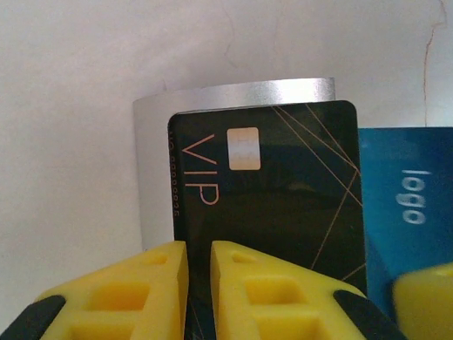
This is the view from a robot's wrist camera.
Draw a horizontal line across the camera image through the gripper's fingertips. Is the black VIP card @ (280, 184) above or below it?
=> Above.
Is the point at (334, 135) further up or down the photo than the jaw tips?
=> Up.
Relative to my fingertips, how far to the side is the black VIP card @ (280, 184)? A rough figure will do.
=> Right 2 cm.
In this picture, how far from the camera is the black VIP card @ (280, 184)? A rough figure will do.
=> ~8 cm.
